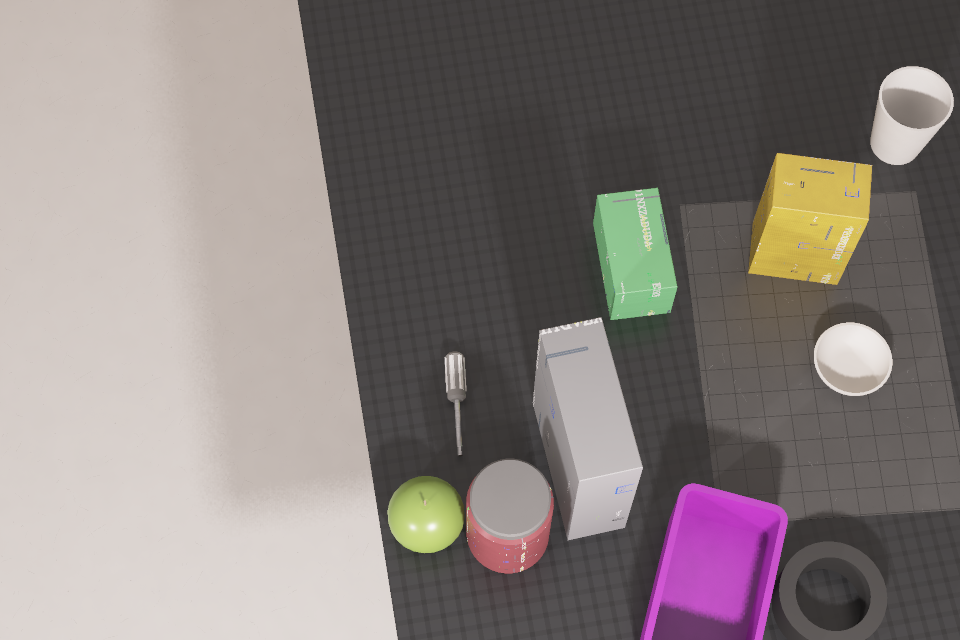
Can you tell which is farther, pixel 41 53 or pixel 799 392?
pixel 41 53

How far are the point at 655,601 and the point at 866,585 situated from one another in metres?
0.228

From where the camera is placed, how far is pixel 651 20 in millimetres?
2045

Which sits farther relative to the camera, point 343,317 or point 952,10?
point 343,317

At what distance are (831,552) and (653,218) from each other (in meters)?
0.404

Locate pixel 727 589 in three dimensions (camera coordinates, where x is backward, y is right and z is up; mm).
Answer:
(-1777, 257, -280)

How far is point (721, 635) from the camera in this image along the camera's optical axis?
1.759 meters

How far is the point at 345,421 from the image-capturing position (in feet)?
9.356

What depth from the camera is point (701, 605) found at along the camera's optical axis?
5.809ft

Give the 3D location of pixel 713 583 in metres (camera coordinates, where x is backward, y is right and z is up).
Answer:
(-1.779, 0.243, -0.274)

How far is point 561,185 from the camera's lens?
196.0 centimetres

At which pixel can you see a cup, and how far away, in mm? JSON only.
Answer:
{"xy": [911, 108], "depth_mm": 1961}

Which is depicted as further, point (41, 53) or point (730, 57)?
point (41, 53)

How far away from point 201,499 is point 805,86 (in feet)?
4.210

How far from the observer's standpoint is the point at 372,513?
9.157ft

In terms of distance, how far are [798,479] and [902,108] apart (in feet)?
1.509

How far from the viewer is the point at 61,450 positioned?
2830 millimetres

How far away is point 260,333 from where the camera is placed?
2912 millimetres
